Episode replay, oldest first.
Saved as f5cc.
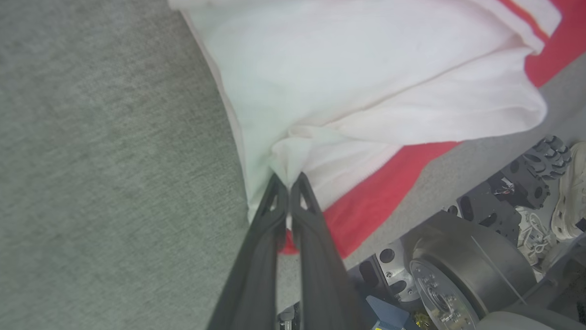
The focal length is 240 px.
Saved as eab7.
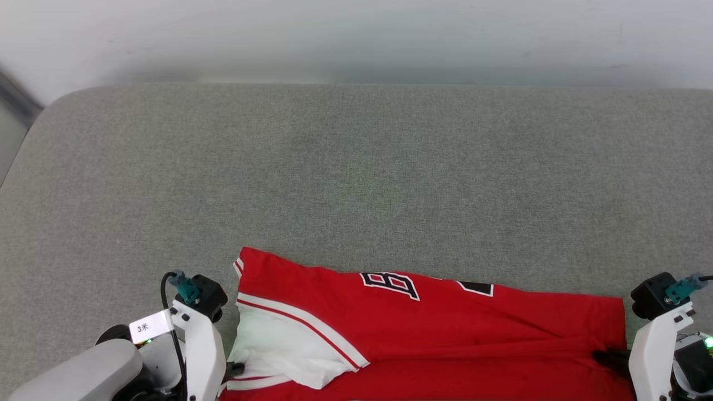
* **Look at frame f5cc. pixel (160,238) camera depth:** 112 mm
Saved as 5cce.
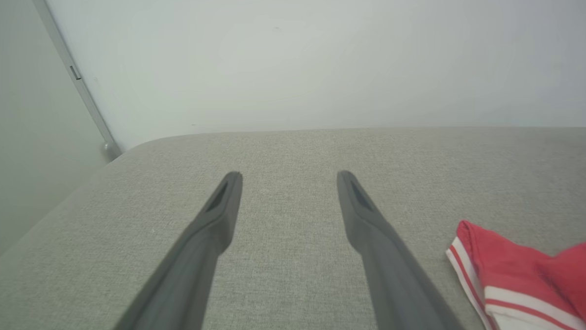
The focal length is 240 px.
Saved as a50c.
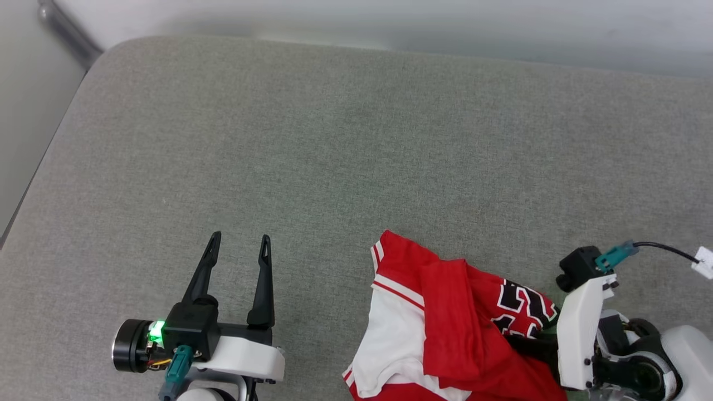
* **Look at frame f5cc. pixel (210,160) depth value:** 108 mm
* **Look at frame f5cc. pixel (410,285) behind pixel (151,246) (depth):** 332 mm
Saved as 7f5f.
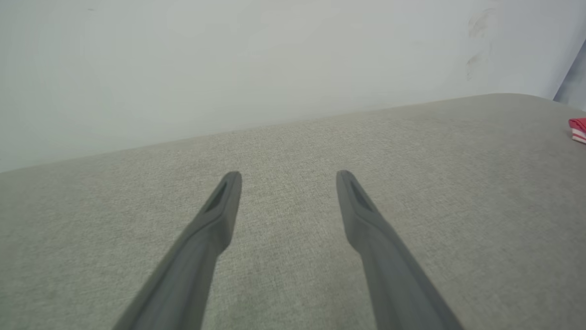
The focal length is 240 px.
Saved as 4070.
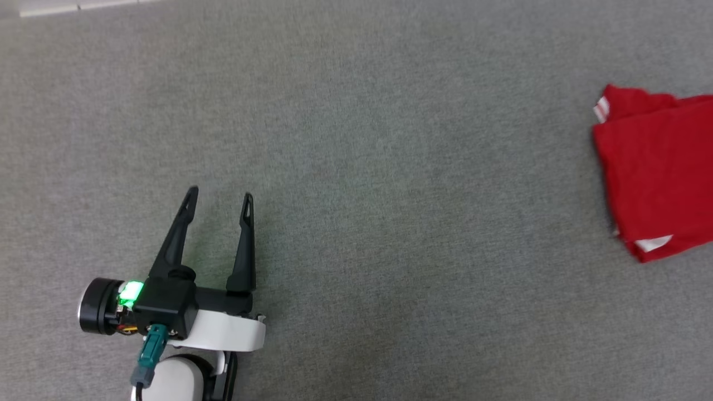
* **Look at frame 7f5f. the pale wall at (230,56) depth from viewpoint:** 474 mm
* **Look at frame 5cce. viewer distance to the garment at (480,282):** 164 mm
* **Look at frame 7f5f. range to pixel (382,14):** 503 mm
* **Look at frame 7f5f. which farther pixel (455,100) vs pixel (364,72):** pixel (364,72)
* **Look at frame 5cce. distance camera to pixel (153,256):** 232 mm
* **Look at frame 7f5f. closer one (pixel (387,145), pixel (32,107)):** pixel (387,145)
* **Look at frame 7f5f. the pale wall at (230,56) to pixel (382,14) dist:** 334 mm
